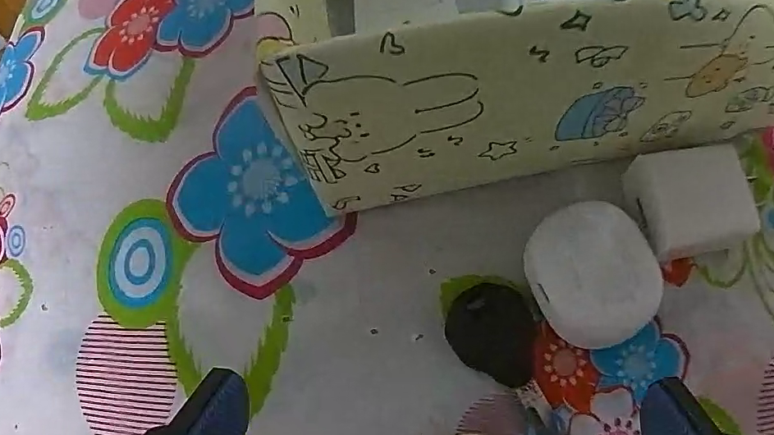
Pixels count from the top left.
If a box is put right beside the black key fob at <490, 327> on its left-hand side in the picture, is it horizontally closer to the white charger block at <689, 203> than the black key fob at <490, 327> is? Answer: no
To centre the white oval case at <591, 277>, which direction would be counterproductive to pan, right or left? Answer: left
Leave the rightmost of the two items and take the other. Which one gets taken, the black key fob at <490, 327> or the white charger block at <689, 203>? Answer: the black key fob
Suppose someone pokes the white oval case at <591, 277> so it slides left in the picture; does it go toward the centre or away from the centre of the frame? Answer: toward the centre
